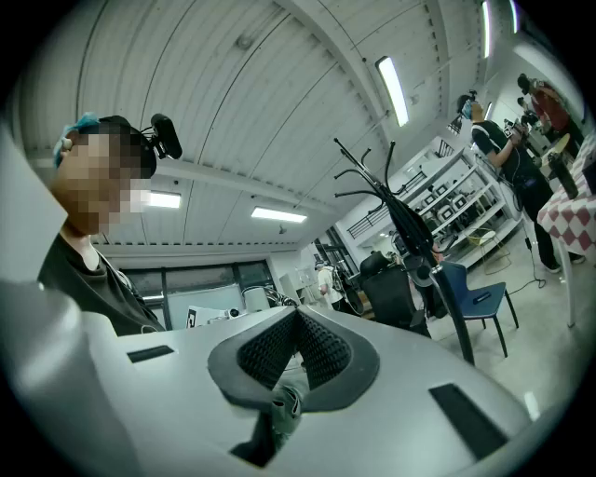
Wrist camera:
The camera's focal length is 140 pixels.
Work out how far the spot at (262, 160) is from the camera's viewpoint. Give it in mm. ~1743mm
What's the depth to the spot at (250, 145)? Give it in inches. ~58.8in
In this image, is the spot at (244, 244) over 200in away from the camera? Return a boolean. false
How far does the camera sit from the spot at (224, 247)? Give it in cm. ~308.0cm
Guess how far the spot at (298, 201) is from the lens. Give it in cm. ~262.9cm
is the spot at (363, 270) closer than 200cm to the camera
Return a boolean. true
